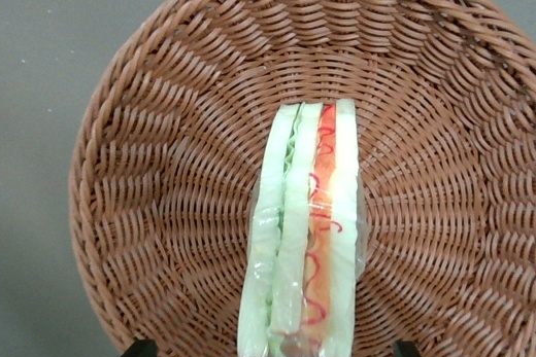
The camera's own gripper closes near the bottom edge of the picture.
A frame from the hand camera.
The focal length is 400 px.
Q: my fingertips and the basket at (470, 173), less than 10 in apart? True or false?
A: true
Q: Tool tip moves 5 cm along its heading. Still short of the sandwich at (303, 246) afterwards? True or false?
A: false
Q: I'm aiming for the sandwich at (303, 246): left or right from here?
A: Right.
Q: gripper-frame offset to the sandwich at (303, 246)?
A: 0.4 in to the right / 1.5 in up / 0.8 in forward.
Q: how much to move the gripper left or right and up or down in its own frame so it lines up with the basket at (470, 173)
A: 4.6 in to the right / 2.6 in up.
